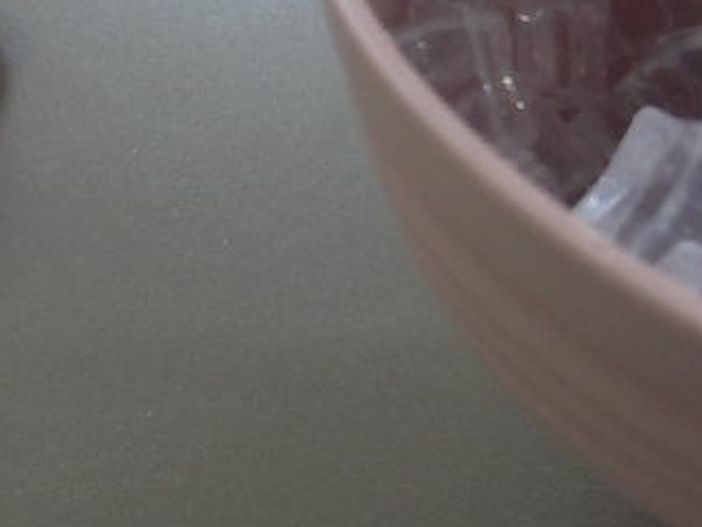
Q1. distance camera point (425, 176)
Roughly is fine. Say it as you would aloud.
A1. twelve centimetres

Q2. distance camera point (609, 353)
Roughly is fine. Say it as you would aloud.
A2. eleven centimetres

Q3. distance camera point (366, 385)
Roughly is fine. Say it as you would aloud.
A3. twenty-four centimetres

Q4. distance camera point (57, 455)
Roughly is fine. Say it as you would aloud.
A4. twenty-five centimetres

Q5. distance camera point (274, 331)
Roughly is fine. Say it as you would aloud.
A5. twenty-five centimetres

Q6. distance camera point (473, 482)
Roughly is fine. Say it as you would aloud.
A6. twenty-two centimetres

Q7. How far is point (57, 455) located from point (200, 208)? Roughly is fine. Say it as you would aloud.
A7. eight centimetres

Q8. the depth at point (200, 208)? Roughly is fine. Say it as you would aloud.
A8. twenty-eight centimetres

